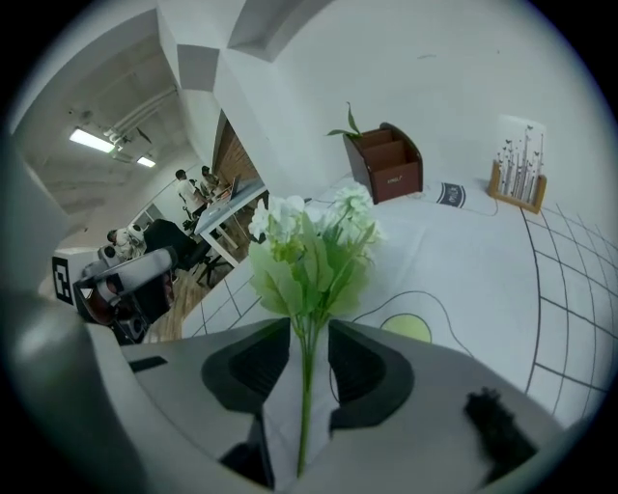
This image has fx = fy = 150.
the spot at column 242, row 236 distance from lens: 240.4 centimetres
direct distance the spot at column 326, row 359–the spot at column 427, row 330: 9.2 centimetres
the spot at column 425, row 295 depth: 11.5 centimetres
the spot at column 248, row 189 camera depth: 117.1 centimetres
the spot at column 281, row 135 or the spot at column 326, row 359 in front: The spot at column 326, row 359
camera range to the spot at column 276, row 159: 61.5 centimetres
